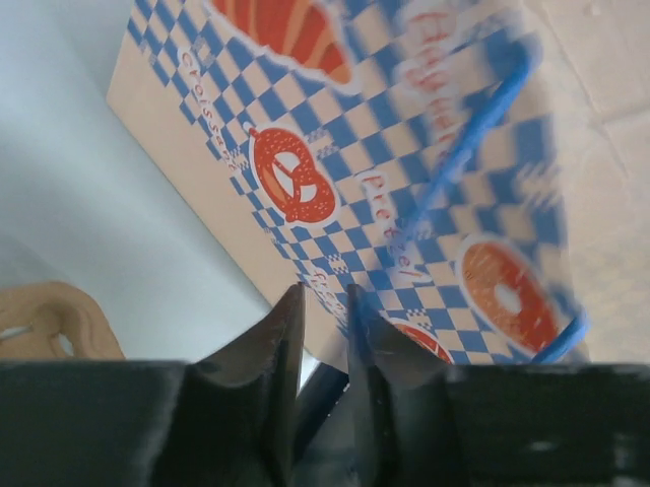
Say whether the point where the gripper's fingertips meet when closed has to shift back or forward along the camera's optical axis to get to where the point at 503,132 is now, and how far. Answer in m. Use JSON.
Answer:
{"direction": "back", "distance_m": 0.029}

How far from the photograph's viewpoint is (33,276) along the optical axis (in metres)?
0.26

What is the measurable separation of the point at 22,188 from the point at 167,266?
4.16 inches

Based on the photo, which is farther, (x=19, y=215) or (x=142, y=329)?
(x=142, y=329)

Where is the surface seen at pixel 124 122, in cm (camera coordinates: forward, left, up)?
(28.8, 14.9, 9.1)

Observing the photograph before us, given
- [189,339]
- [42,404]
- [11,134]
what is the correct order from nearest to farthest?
[42,404] < [11,134] < [189,339]

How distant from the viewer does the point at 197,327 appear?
1.047 feet

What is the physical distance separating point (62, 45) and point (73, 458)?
1.088ft

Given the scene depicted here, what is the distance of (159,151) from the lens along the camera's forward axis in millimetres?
283

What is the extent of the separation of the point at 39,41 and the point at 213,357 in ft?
0.98

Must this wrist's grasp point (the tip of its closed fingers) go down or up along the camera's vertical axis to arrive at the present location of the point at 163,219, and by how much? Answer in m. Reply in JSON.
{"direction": "up", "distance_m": 0.039}

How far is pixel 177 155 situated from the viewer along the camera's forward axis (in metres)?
0.27

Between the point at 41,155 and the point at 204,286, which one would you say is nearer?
the point at 41,155

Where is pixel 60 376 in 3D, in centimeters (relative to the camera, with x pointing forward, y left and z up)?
(3.4, 2.3, -1.1)

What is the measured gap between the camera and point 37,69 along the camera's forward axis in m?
0.27

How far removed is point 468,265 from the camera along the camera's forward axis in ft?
0.51

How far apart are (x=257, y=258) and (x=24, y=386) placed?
0.26 meters

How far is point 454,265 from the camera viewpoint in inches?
6.34

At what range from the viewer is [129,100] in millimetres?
262

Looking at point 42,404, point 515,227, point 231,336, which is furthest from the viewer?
point 515,227

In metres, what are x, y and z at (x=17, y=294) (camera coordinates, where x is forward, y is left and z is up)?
(0.231, 0.183, -0.028)

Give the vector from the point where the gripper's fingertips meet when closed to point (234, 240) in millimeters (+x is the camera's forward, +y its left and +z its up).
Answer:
(150, 69, 22)

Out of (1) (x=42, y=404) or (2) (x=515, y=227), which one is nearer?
(1) (x=42, y=404)

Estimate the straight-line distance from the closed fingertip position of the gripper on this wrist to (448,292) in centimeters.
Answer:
5.9

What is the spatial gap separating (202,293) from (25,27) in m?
0.22

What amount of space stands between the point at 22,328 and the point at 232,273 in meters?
0.15

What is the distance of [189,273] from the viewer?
1.037 feet
